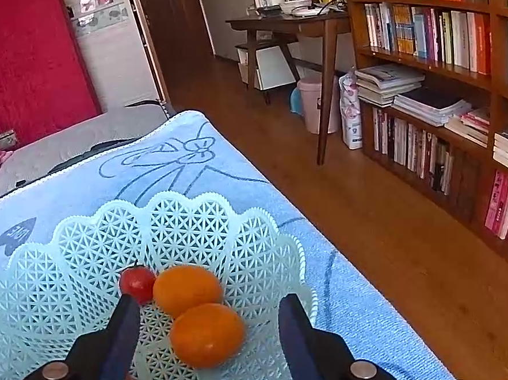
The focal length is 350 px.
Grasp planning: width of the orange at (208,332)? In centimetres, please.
4.1 centimeters.
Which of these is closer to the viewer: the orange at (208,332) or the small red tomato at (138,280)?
The orange.
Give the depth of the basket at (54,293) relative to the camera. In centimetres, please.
24.4 centimeters.
